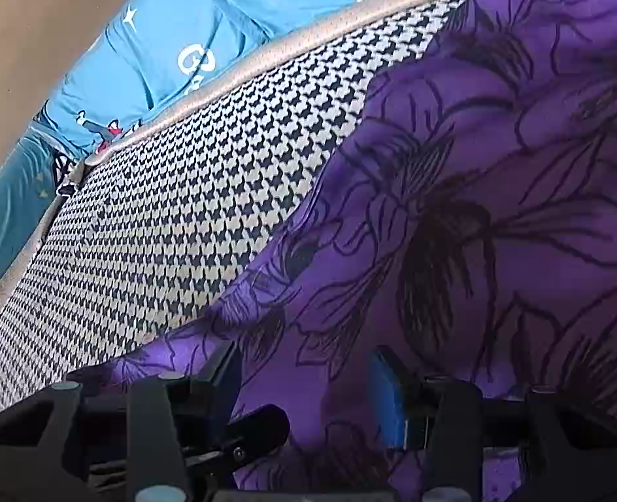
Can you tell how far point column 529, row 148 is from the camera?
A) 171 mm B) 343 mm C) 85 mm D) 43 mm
A
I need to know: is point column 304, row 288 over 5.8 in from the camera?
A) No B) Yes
B
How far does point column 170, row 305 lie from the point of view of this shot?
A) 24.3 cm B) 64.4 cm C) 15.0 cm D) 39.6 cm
D
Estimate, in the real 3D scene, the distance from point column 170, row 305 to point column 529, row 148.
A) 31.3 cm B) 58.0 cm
A
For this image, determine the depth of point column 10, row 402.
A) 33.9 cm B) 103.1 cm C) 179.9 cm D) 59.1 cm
D
